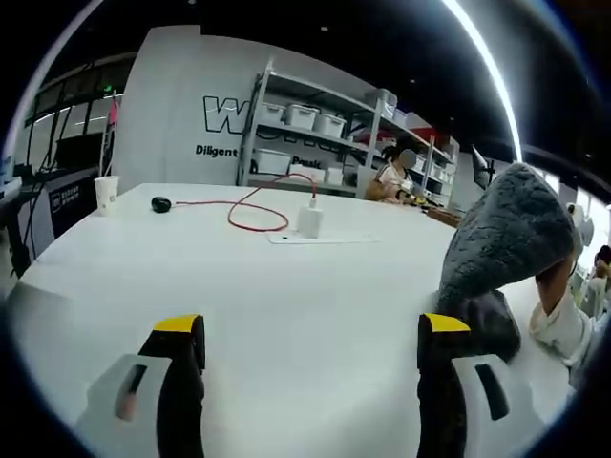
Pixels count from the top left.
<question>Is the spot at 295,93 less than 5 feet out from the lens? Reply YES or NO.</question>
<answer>NO</answer>
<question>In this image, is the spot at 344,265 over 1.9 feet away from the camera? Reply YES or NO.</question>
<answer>NO</answer>
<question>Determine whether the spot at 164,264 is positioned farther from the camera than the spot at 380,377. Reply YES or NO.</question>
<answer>YES</answer>
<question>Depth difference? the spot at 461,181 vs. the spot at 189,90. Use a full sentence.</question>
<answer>Along the depth axis, the spot at 461,181 lies beyond the spot at 189,90 by 8.1 feet.</answer>
